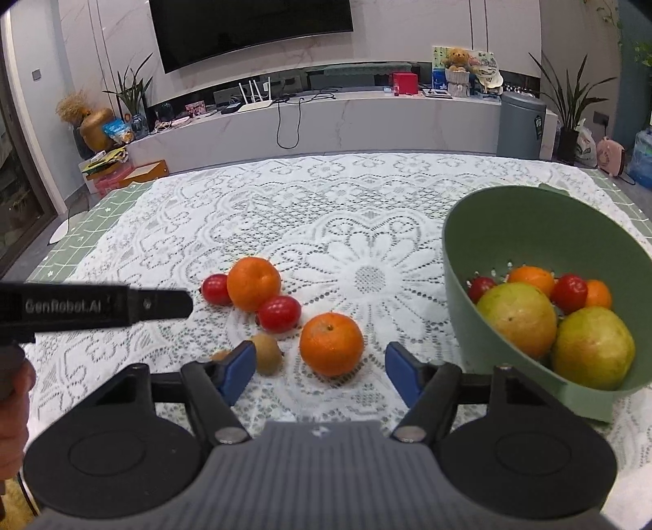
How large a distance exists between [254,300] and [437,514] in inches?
8.95

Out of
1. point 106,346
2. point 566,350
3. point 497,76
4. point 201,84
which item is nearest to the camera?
point 566,350

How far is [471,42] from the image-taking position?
125.1cm

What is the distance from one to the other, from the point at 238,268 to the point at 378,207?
19.8 cm

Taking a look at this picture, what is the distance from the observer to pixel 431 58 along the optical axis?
139.0 cm

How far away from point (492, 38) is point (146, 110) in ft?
7.902

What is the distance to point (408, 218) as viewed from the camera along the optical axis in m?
0.348

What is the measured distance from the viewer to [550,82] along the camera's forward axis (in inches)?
47.67

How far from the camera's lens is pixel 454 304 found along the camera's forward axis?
0.166 m

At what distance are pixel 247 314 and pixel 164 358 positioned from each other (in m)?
0.088

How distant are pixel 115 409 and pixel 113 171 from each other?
7.517 feet

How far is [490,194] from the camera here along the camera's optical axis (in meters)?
0.222

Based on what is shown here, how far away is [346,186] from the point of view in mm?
426

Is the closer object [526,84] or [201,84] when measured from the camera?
[526,84]

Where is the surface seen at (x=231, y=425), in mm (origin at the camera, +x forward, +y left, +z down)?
(60, 20, 34)

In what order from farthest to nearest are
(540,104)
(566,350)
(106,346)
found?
(540,104), (106,346), (566,350)

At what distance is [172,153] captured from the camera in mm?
1760

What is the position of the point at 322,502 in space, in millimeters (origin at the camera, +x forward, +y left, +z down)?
(39, 0, 36)

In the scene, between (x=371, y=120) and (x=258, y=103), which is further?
(x=258, y=103)

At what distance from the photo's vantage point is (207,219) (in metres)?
0.410

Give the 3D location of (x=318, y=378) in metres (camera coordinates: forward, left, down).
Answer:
(0.213, 0.002, 0.075)

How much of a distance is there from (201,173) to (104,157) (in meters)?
1.805

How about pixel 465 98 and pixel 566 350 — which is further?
pixel 465 98
